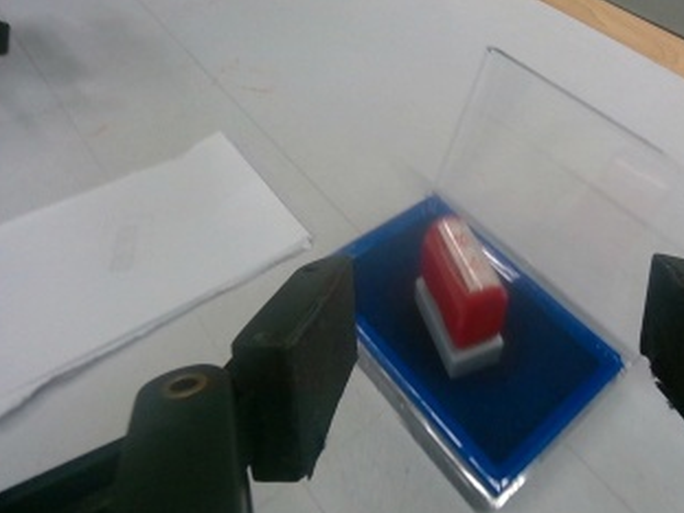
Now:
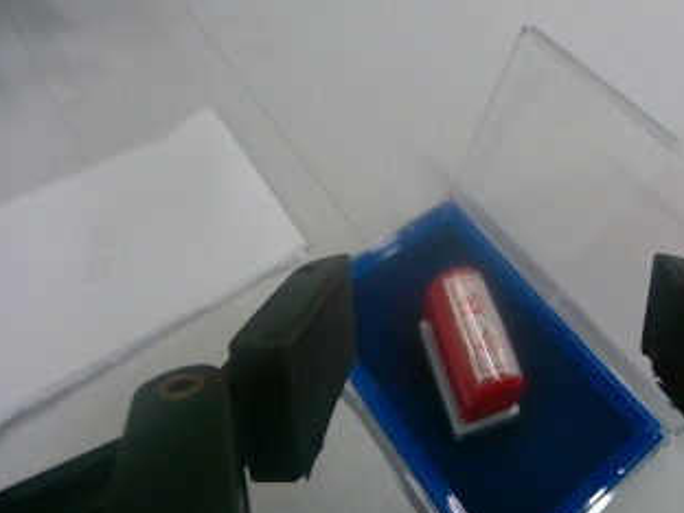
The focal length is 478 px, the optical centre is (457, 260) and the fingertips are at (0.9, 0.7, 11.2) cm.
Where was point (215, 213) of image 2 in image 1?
[228, 214]
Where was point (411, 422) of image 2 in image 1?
[410, 363]
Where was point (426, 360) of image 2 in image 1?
[421, 315]
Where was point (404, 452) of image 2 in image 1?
[405, 386]
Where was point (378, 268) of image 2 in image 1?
[373, 250]
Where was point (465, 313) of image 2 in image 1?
[454, 250]
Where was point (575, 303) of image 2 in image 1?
[543, 275]
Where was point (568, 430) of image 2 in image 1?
[544, 365]
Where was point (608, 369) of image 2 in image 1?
[573, 315]
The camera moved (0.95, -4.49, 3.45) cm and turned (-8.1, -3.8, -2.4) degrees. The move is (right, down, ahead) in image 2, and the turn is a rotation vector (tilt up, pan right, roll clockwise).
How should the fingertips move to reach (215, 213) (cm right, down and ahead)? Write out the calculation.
Same point in image 1: (228, 214)
Lens distortion: small
With the camera's turn undone = (228, 214) rotated by (8.1, 3.8, 2.4) degrees = (264, 138)
Shift in y = 138 − 213 = -75 px
Pixels from centre = 138 − 260 = -122 px
Depth = (focal length × move down − pixels from centre × move ahead) ÷ shift = (478 × (-4.49) − (-122) × 3.45) ÷ (-75) = (-2146.22 − (-420.9)) ÷ (-75) = -1725.32 ÷ (-75) = 23.0 cm
Right of the camera = (x − centre x) × depth ÷ focal length = (215 − 457) × 23.0 ÷ 478 = -11.6 cm
Down from the camera = (y − centre y) × depth ÷ focal length = (213 − 260) × 23.0 ÷ 478 = -2.3 cm
Offset = (right, down, depth) − fingertips = (-11.6, -2.3, 23.0) − (0.9, 0.7, 11.2) = (-12.5, -3.0, 11.8) cm
Would the fingertips close on that exact spot? no
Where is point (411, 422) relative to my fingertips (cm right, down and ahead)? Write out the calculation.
Same point in image 1: (410, 363)
Lens distortion: small
With the camera's turn undone = (410, 363) rotated by (8.1, 3.8, 2.4) degrees = (440, 292)
Shift in y = 292 − 422 = -130 px
Pixels from centre = 292 − 260 = 32 px
Depth = (focal length × move down − pixels from centre × move ahead) ÷ shift = (478 × (-4.49) − 32 × 3.45) ÷ (-130) = (-2146.22 − 110.4) ÷ (-130) = -2256.62 ÷ (-130) = 17.4 cm
Right of the camera = (x − centre x) × depth ÷ focal length = (411 − 457) × 17.4 ÷ 478 = -1.7 cm
Down from the camera = (y − centre y) × depth ÷ focal length = (422 − 260) × 17.4 ÷ 478 = 5.9 cm
Offset = (right, down, depth) − fingertips = (-1.7, 5.9, 17.4) − (0.9, 0.7, 11.2) = (-2.6, 5.2, 6.2) cm
Would the fingertips close on that exact spot? no
